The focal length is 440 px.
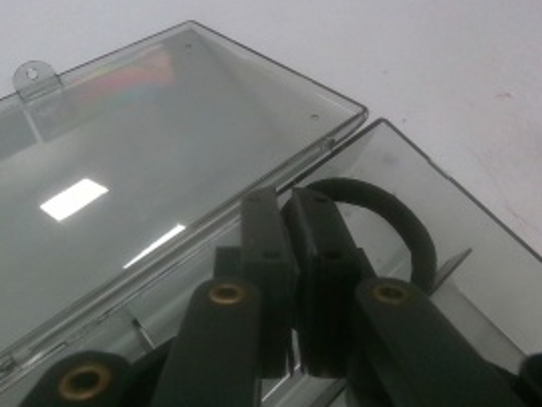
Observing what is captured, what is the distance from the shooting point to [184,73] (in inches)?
8.81

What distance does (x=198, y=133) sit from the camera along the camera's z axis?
8.18 inches

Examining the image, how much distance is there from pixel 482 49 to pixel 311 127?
0.146 m

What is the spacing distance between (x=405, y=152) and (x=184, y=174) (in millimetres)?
95

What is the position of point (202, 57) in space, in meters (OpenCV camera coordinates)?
(-0.037, -0.078, 0.232)

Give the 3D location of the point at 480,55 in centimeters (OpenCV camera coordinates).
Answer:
(13.3, -9.5, 28.6)

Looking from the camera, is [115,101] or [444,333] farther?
[115,101]

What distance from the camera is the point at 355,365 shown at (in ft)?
0.243

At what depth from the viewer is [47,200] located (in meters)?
0.175

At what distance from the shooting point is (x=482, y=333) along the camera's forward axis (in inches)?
7.46

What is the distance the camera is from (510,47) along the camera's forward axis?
29.8 centimetres

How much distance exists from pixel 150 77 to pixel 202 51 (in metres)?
0.035

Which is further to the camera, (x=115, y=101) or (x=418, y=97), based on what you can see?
(x=418, y=97)

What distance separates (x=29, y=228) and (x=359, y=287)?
0.145m

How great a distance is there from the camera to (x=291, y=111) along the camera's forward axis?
8.95 inches

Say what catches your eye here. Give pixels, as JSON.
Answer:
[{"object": "black ring", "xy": [389, 220]}]

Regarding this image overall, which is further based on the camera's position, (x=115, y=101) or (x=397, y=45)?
(x=397, y=45)

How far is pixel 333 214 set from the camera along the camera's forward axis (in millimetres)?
96
